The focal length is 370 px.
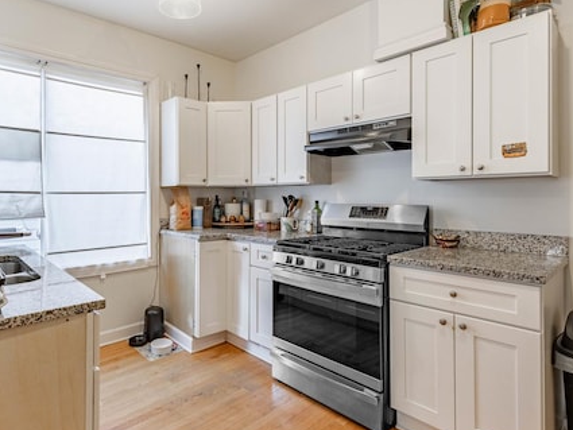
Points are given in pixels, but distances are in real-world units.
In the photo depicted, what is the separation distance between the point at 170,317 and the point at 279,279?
1.30 meters

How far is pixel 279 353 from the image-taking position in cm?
256

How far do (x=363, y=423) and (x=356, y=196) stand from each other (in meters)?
1.56

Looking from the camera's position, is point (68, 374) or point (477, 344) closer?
point (68, 374)

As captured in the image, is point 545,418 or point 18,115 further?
point 18,115

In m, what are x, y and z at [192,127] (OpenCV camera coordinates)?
(-0.87, -0.80, 3.21)

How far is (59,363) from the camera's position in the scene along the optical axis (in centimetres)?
107

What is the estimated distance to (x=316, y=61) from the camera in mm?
3273

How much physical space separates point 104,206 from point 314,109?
1954 mm

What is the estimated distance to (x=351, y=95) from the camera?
2613 mm

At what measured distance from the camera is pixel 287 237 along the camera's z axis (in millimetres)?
2851

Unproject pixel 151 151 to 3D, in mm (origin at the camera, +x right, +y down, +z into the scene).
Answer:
(-1272, -596, 3253)

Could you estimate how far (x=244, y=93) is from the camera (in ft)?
12.9

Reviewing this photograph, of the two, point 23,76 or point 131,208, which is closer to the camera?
point 23,76

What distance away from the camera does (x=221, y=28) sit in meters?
3.18

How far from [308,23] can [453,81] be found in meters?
1.58

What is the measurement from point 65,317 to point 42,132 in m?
2.19

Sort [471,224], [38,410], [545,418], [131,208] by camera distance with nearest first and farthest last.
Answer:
[38,410] → [545,418] → [471,224] → [131,208]

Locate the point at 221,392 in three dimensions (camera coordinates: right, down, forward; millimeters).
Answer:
(-436, 1149, 2399)

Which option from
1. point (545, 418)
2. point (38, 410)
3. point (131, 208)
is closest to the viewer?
point (38, 410)

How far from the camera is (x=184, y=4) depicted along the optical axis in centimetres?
212

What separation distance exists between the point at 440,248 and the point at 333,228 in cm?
81

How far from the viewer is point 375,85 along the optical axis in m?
2.49
